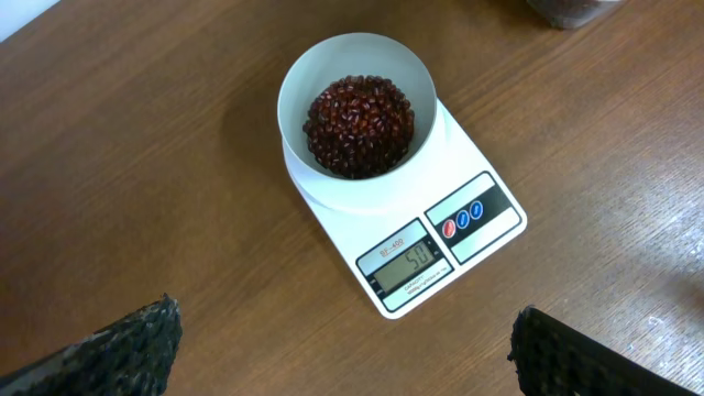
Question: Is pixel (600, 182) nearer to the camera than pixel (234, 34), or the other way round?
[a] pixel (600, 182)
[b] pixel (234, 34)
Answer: [a] pixel (600, 182)

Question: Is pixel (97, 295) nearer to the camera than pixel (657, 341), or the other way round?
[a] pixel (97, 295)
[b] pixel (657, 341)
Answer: [b] pixel (657, 341)

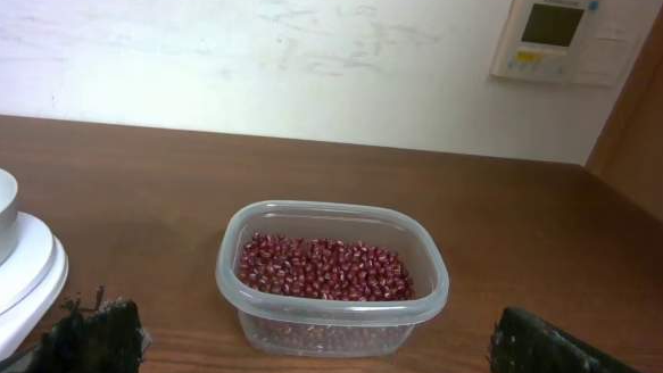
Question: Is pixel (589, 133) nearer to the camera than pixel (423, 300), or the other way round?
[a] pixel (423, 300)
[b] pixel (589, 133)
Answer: [a] pixel (423, 300)

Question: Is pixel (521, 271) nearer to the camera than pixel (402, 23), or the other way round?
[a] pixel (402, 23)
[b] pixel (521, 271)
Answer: [b] pixel (521, 271)

